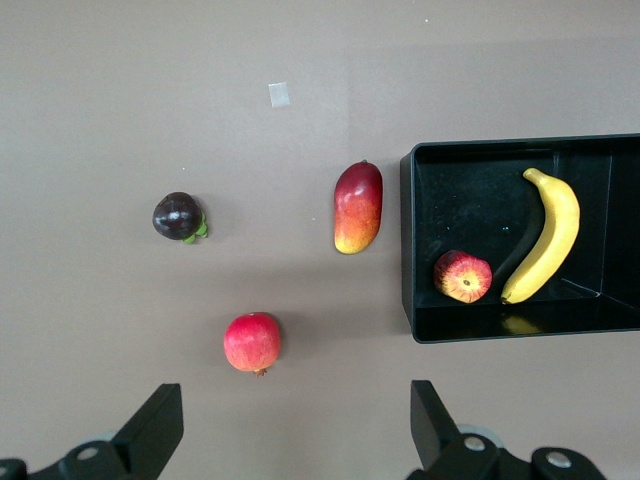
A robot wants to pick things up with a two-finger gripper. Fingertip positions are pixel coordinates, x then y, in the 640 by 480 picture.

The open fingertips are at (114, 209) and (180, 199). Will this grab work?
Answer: No

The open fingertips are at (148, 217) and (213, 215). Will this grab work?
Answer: Yes

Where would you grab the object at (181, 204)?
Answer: [[168, 186], [193, 249]]

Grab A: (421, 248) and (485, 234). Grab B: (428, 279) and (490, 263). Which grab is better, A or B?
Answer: B

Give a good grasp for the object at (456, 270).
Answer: [[441, 300], [479, 248]]

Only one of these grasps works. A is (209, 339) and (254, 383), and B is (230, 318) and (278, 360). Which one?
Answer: B

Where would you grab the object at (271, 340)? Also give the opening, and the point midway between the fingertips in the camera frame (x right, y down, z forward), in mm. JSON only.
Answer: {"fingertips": [[221, 331], [284, 351]], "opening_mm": 90, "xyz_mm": [-97, 134, 535]}

